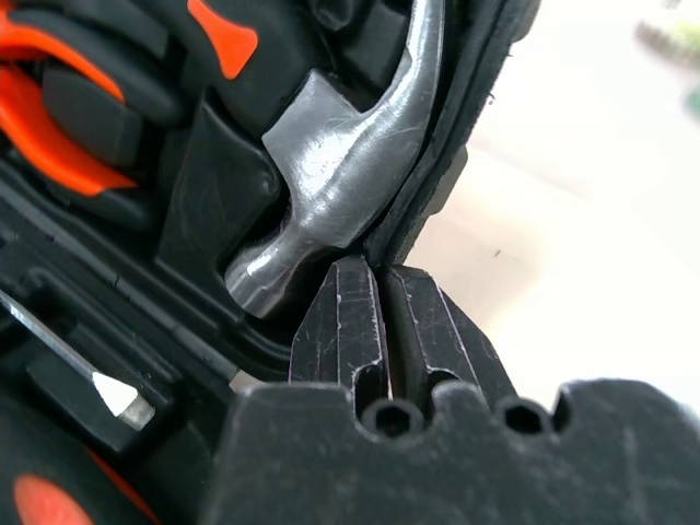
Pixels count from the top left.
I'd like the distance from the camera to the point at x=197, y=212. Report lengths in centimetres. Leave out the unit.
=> 12
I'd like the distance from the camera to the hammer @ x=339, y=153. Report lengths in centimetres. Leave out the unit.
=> 10
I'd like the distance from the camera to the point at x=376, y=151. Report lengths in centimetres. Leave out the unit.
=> 9
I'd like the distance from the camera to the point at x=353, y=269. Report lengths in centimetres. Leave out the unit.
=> 8
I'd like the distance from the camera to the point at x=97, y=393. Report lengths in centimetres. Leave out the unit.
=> 11
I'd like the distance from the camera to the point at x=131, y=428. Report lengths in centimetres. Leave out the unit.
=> 12
